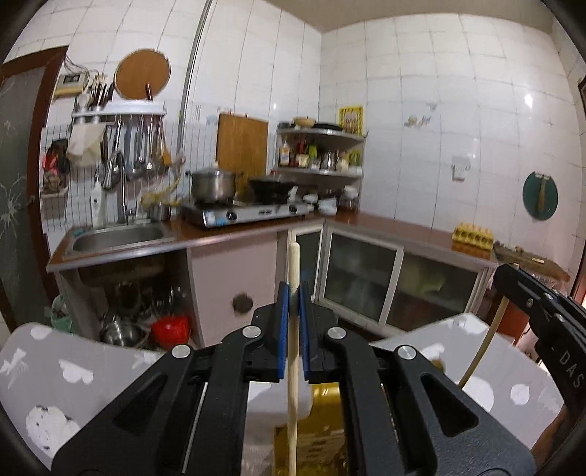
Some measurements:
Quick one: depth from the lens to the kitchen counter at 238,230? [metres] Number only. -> 1.02
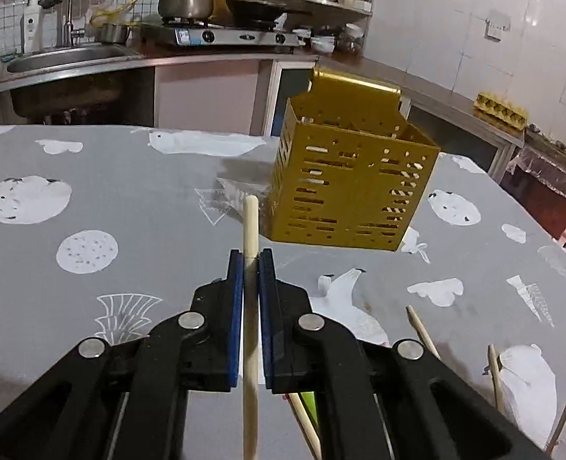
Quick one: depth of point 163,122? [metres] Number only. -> 1.10
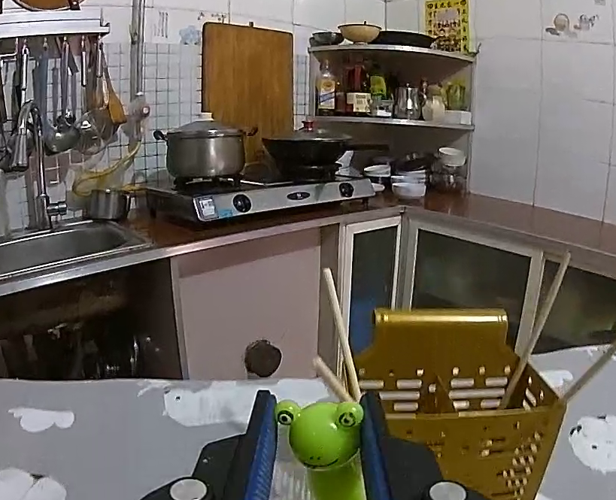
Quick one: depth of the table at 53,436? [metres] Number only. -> 0.39
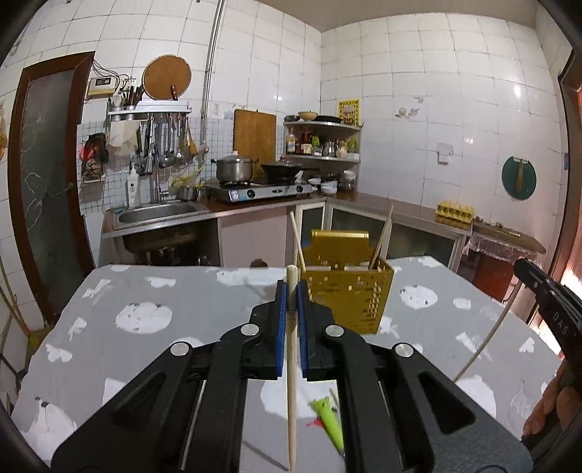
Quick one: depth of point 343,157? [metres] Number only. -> 1.97
